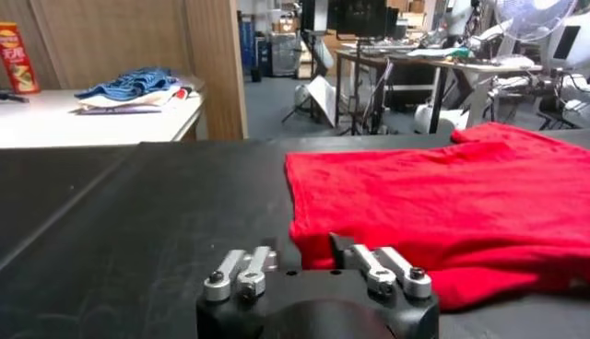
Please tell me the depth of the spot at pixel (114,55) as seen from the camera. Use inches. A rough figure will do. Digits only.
45
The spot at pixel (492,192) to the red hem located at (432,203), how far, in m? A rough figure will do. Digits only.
0.09
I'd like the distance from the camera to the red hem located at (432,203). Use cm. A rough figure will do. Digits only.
35
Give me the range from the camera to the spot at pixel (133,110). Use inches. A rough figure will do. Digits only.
29
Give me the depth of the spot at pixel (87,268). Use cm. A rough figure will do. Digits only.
26
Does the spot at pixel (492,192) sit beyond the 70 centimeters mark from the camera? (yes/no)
No
